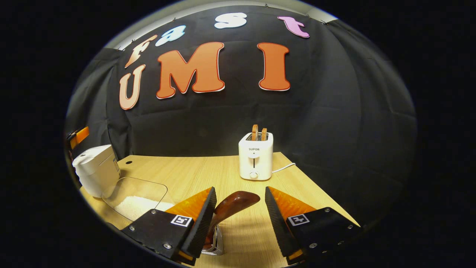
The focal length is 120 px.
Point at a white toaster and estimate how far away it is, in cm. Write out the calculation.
Location: (255, 150)
Edges: (238, 156), (272, 156)
Size in the image = 272 - 238 = 34 px
True size ~ 12.0 cm
Depth = focal length * true size / size in the image = 120 * 12.0 / 34 = 42.4 cm
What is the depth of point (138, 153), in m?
0.654
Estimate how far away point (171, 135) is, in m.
0.607
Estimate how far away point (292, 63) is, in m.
0.468
